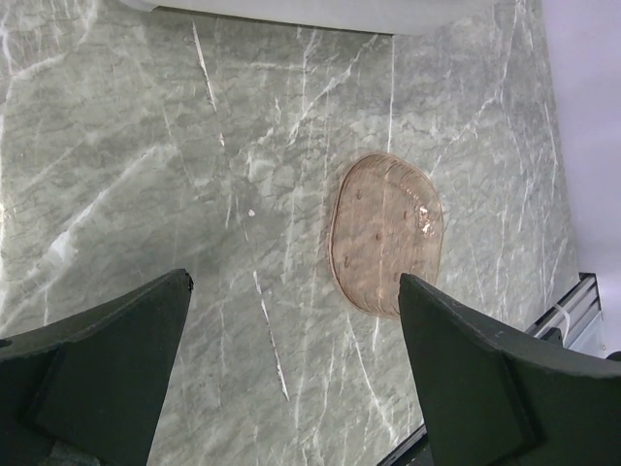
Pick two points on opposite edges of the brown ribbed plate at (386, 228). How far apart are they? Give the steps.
Physical size ≈ 15.6 cm
Opposite edges: (375, 315), (396, 157)
Size in pixels = sqrt((396 - 375)^2 + (315 - 157)^2) = 159 px
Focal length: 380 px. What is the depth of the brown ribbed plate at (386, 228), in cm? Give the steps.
Depth = focal length * physical size / size in pixels = 380 * 15.6 / 159 = 37.3 cm
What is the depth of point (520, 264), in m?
0.527
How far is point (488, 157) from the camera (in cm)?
48.4
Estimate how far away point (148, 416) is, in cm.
11.3
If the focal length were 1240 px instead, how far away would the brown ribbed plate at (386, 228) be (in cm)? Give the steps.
Depth = focal length * physical size / size in pixels = 1240 * 15.6 / 159 = 121.7 cm
